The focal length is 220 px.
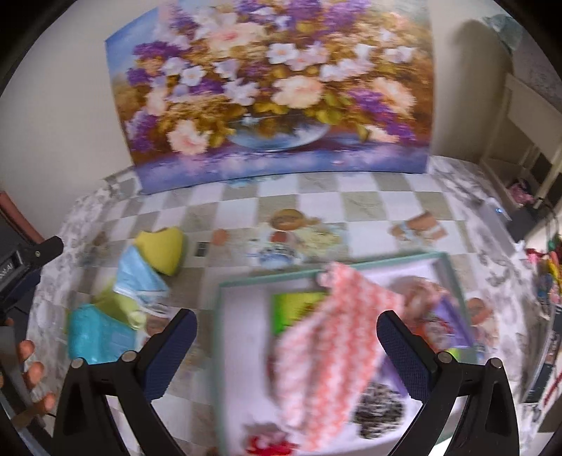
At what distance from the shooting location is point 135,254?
247 mm

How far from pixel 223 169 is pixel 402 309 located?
14.01 inches

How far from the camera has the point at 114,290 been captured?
0.240 metres

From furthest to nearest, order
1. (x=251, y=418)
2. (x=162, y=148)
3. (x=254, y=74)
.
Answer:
1. (x=162, y=148)
2. (x=254, y=74)
3. (x=251, y=418)

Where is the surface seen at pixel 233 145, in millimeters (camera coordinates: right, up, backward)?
(-87, 173, -333)

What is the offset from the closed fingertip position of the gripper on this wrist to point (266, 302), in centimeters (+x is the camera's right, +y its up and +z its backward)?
(-2.2, -2.9, -11.9)

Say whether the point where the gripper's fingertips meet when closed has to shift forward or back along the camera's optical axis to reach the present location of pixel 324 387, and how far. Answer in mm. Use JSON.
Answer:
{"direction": "forward", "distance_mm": 32}

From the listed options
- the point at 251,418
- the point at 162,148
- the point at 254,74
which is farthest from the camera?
the point at 162,148

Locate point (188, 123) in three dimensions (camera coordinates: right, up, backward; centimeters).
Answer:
(-16.6, 21.4, -30.2)

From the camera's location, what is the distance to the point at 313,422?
0.467 feet

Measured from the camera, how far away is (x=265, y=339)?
0.226m

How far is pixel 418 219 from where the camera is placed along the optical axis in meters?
0.284

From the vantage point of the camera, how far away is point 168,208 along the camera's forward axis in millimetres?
366

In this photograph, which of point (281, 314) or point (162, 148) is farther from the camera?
point (162, 148)

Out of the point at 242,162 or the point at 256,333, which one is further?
the point at 242,162

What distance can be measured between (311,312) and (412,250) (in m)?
0.171

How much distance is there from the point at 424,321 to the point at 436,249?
14.2 cm

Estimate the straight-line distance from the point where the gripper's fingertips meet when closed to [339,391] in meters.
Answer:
0.103

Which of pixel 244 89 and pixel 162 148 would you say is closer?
pixel 244 89

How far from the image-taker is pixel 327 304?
207mm

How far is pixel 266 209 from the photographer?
328 mm

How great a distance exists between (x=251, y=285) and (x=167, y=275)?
0.131 metres

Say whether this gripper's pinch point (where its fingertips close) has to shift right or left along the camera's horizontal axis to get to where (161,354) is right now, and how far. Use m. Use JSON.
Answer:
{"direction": "left", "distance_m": 0.049}

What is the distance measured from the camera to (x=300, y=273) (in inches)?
9.27

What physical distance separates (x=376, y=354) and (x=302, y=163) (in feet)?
1.015

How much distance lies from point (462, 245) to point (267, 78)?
0.396 m

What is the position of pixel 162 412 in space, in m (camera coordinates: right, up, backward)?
(-0.157, -0.213, -0.182)
